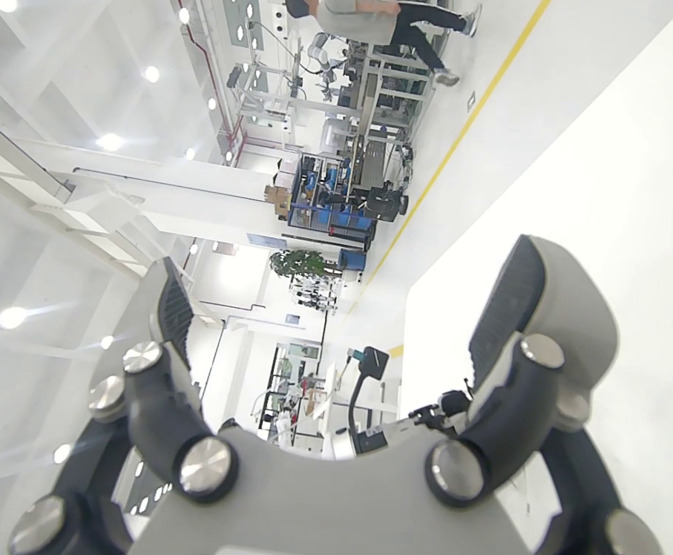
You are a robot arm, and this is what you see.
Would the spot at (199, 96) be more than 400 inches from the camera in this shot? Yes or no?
No
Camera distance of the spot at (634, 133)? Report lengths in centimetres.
Approximately 27.6 centimetres
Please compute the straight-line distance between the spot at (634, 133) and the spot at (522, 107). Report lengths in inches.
Approximately 71.8 inches
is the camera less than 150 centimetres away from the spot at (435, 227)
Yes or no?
No
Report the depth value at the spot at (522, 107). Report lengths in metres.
Approximately 1.715 metres
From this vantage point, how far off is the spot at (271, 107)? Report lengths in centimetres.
Approximately 409.5 centimetres
